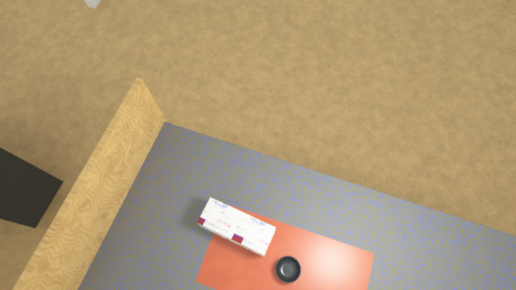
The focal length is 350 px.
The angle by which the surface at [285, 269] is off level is 1°.
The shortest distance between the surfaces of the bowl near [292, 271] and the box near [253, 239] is 46 mm.
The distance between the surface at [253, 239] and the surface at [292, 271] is 167 mm.
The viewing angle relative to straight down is 23°.
